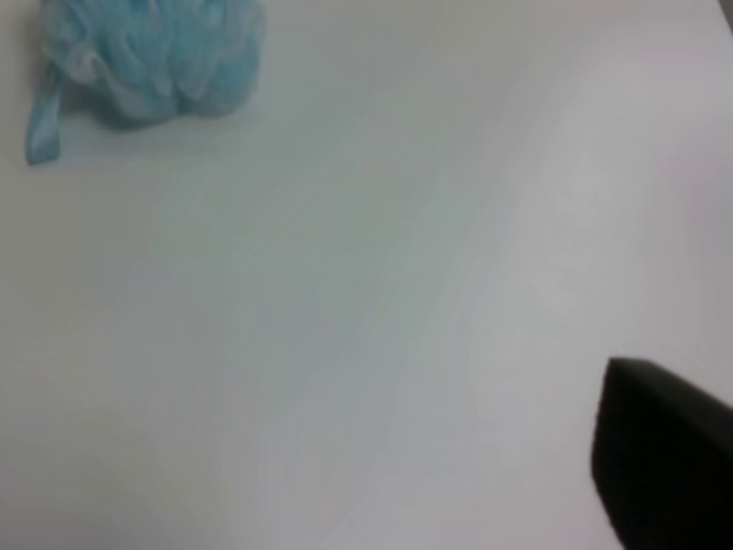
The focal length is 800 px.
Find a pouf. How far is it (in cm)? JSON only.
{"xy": [153, 22], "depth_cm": 39.8}
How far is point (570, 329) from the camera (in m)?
0.40
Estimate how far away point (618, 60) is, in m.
0.51
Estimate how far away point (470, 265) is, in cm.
42.0
